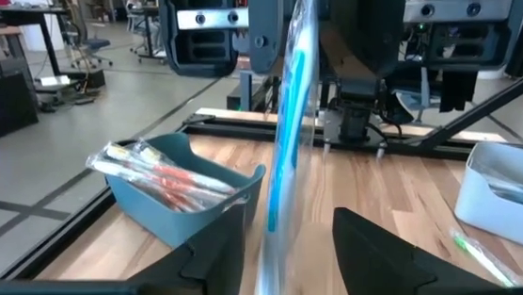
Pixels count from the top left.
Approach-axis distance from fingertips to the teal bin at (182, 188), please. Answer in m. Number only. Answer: 0.256
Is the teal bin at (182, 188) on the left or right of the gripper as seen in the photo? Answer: left
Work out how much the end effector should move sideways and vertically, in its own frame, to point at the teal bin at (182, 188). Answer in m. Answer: left 0.113 and down 0.095
